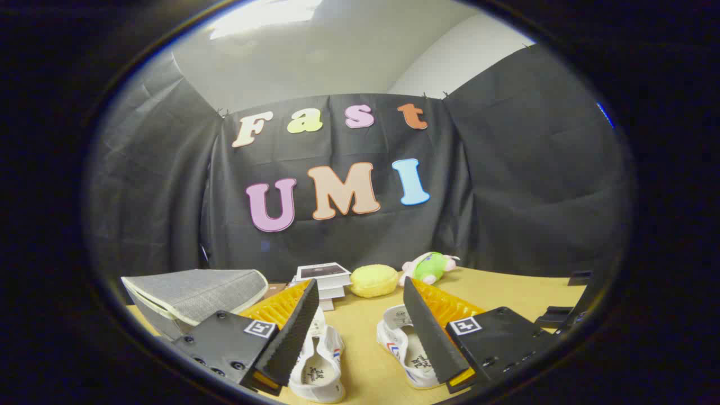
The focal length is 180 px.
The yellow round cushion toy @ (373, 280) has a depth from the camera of 495 millimeters.
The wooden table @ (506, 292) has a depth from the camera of 302 millimeters.
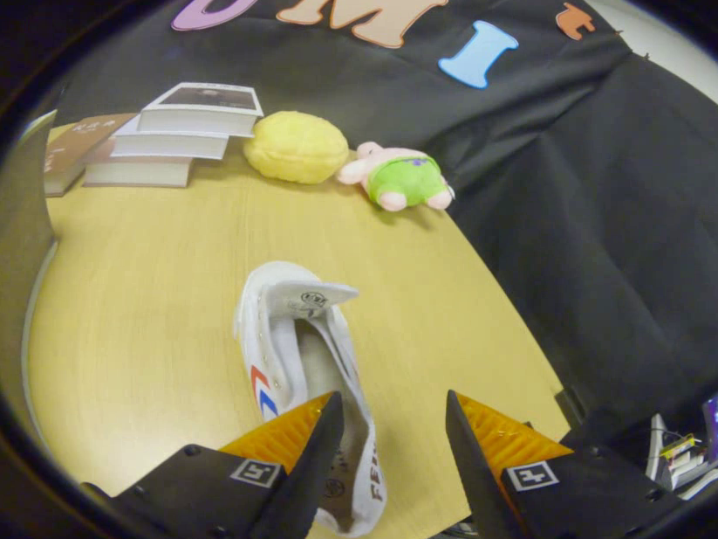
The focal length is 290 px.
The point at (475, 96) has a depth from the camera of 660 millimeters.
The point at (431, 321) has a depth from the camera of 329 millimeters.
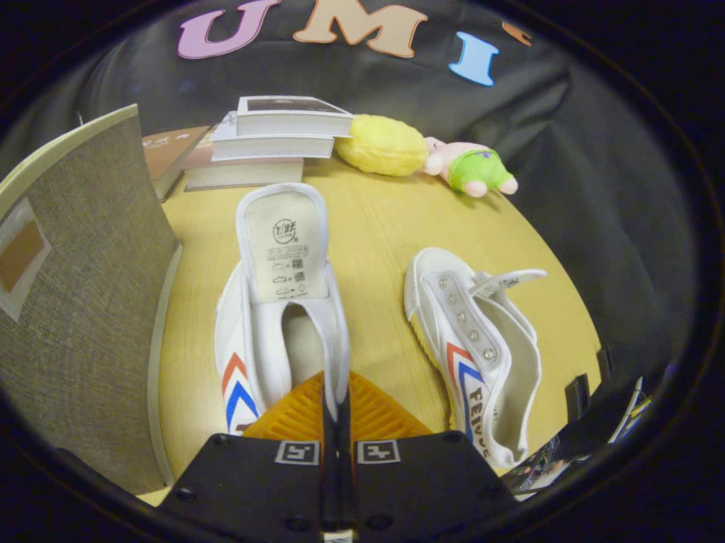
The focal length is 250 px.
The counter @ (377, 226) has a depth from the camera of 299 millimeters.
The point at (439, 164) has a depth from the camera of 422 millimeters.
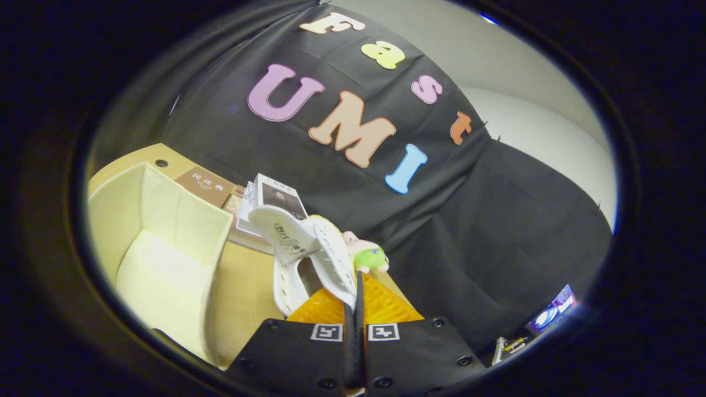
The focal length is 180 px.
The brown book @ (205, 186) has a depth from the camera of 384 millimeters.
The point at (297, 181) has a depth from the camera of 816 millimeters.
